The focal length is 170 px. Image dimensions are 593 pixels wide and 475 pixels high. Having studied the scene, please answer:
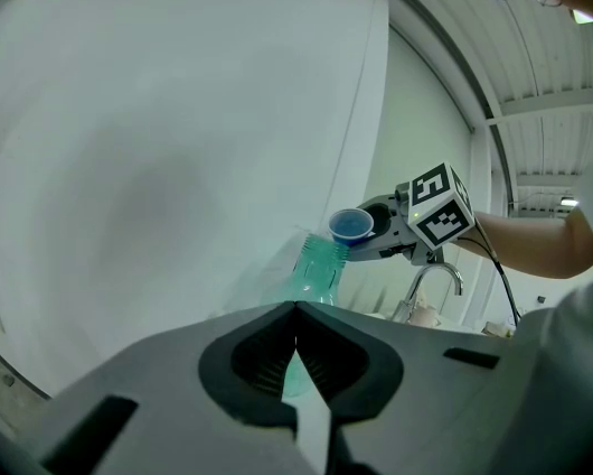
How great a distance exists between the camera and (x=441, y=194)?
5.82 inches

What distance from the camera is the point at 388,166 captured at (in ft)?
1.990

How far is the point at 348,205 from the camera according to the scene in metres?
0.368

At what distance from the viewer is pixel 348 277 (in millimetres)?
598

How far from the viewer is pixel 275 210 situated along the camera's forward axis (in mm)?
308

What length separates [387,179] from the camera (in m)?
0.612

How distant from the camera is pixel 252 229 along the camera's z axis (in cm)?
29.7

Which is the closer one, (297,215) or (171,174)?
(171,174)

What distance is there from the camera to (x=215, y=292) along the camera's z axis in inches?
11.38

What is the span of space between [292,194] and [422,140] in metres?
0.892

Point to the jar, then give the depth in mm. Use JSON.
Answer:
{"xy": [316, 266], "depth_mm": 215}

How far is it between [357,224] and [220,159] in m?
0.261

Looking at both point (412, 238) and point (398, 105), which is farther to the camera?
point (398, 105)

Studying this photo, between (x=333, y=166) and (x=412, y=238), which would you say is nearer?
(x=412, y=238)

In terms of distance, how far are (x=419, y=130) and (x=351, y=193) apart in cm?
76.4

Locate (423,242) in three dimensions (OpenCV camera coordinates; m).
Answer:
(0.166, 0.010, 0.192)

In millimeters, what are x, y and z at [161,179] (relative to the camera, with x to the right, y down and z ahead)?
(-226, -92, 225)

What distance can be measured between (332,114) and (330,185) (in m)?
0.165
